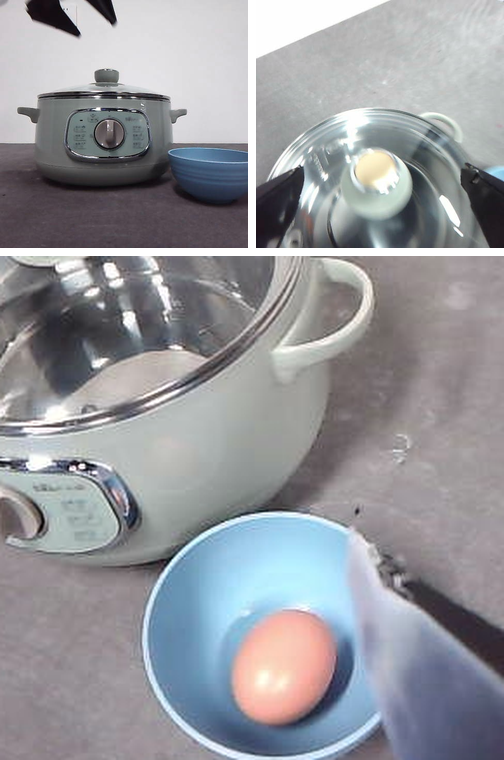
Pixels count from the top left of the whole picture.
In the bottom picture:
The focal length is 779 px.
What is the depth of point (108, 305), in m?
0.523
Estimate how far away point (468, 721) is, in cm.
9.4
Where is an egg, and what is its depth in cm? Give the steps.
Pixel: (282, 663)
Edge pixels: (256, 721), (311, 613)
Size in pixels = sqrt((311 - 256)^2 + (721 - 613)^2) = 121 px
Actual size: about 5.5 cm
Distance = focal length * actual size / size in pixels = 779 * 5.5 / 121 = 35.4 cm
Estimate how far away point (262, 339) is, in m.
0.363
